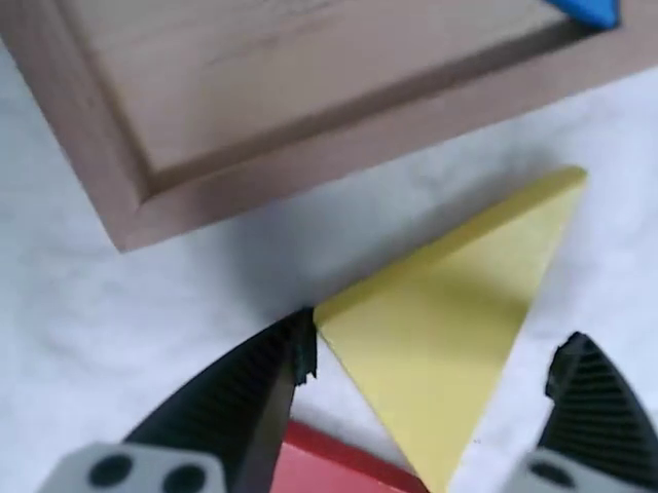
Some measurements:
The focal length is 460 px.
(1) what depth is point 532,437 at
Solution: around 140 millimetres
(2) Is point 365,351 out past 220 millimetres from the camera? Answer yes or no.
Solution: no
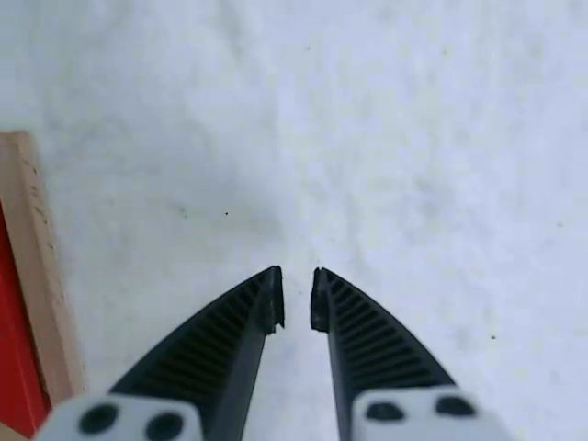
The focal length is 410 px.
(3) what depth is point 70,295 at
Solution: around 157 millimetres
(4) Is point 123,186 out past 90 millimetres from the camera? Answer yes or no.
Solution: yes
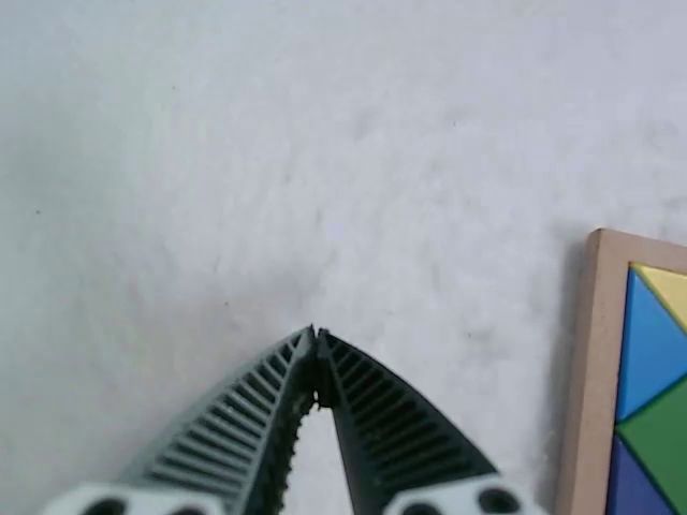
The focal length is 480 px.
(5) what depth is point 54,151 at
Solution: around 170 millimetres
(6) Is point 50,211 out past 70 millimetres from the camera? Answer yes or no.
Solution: yes
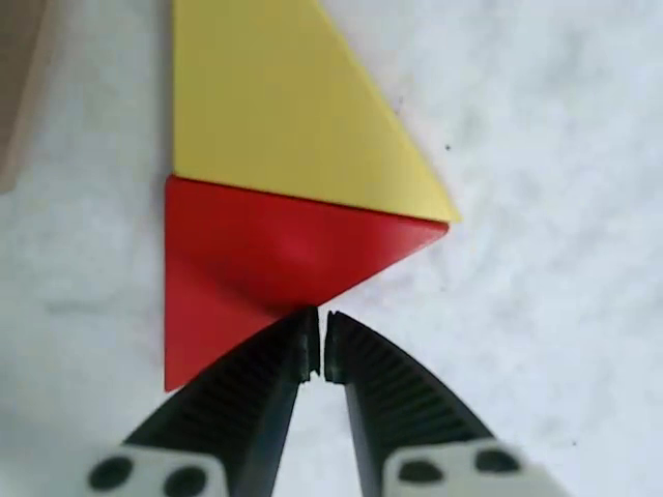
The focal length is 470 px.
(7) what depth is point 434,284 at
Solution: around 127 millimetres
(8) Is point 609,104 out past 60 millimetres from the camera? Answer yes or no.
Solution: yes
